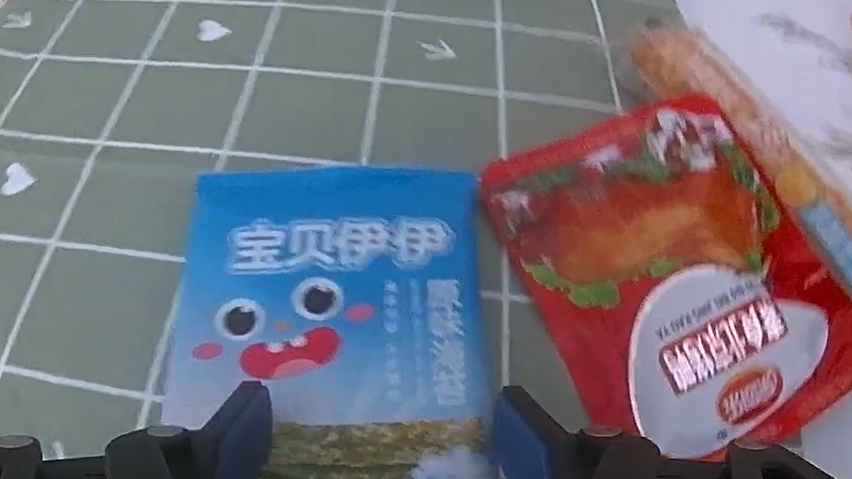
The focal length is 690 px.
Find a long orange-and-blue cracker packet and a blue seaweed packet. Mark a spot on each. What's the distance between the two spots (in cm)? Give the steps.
Long orange-and-blue cracker packet: pixel (788, 178), depth ≈ 20.9 cm
Blue seaweed packet: pixel (330, 271), depth ≈ 19.8 cm
Gap in the image plane ≈ 16.0 cm
Depth gap = 20.9 - 19.8 = 1.1 cm
Distance = sqrt(gap in the image plane^2 + depth gap^2) = sqrt(16.0^2 + 1.1^2) = 16.0 cm
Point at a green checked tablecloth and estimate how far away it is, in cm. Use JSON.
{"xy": [98, 86], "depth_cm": 26.8}
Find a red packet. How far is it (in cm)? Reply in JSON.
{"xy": [669, 290], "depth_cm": 19.3}
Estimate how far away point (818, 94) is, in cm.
29.2
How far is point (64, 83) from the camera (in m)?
0.269
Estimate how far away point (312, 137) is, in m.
0.253
